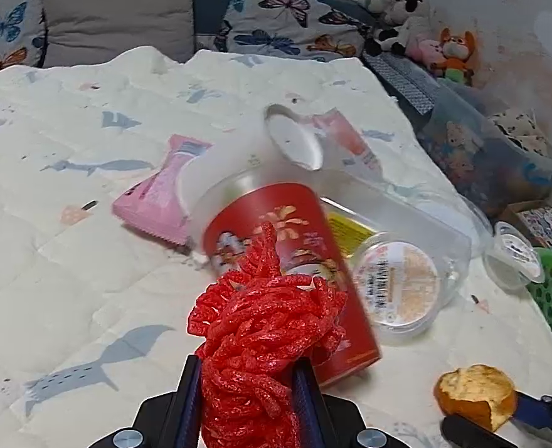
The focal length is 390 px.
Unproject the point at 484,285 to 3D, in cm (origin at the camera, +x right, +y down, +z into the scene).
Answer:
(19.1, 5.0, 31.3)

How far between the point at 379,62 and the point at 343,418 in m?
1.70

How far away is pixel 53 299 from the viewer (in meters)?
0.21

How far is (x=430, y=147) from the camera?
1203mm

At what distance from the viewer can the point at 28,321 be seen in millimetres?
197

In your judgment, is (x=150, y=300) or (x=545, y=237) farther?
(x=545, y=237)

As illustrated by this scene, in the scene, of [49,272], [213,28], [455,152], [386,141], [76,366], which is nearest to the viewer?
[76,366]

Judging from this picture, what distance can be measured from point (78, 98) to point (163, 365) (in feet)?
1.21

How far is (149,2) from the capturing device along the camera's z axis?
125.7 cm

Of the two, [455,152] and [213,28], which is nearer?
[455,152]

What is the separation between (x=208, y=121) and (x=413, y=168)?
0.799 ft

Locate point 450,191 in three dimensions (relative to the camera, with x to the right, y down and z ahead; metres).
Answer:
(0.207, -0.043, 0.425)

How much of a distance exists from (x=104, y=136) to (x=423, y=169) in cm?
36.4

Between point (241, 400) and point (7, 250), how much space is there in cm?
23.2

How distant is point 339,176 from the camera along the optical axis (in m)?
0.29

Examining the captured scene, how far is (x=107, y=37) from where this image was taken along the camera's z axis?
49.72 inches

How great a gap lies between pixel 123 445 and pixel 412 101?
1.47 metres

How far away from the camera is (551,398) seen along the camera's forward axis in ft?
0.64

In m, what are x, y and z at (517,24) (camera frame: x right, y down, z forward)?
(0.873, -0.745, 1.057)

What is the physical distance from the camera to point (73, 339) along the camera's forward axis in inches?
7.77

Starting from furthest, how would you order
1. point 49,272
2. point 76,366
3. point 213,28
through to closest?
point 213,28, point 49,272, point 76,366

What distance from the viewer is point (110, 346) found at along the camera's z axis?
0.658ft

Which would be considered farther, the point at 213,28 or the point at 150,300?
the point at 213,28
